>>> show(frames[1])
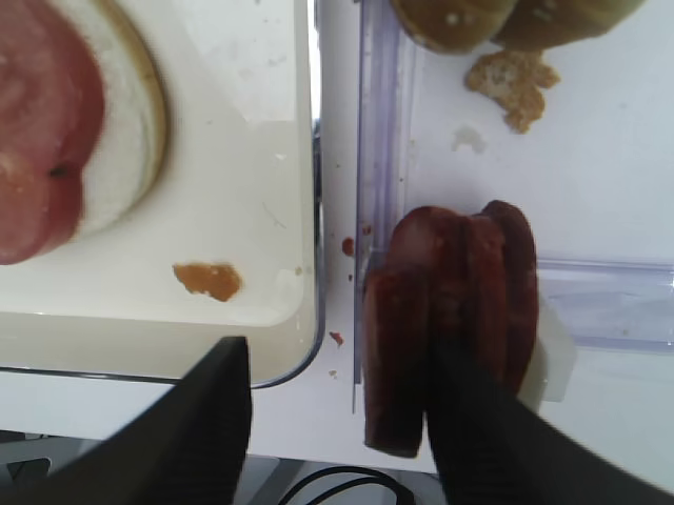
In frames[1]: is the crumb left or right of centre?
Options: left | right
right
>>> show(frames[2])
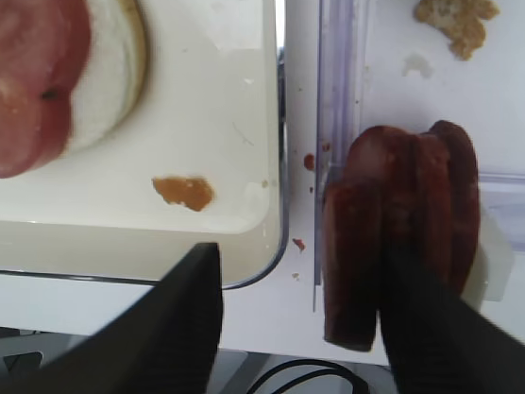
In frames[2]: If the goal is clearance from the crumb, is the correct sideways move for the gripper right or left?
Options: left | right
left
